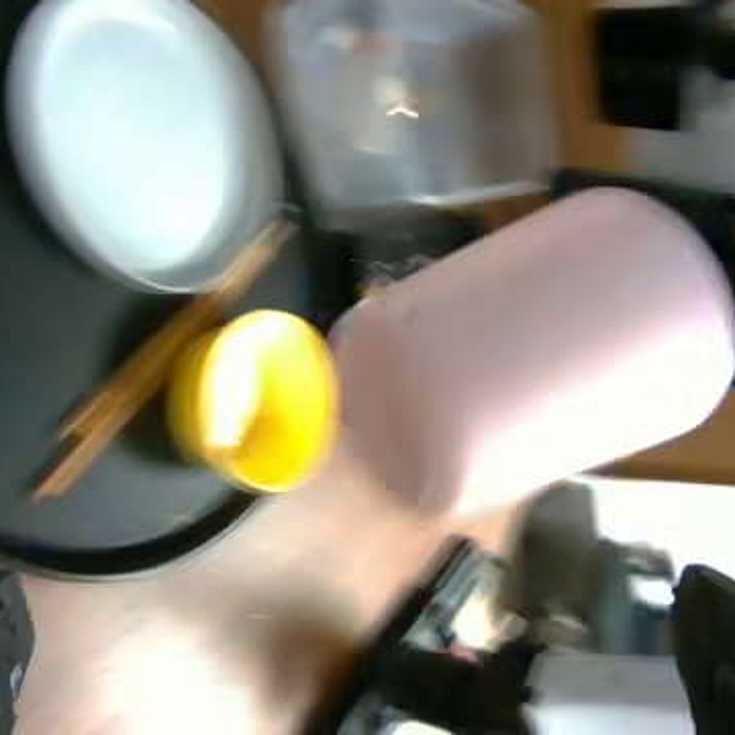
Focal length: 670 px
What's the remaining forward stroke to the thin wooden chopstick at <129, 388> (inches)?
11.3 in.

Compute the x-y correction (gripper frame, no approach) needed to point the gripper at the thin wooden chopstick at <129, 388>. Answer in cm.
Left by 13.8 cm / down by 11.7 cm.

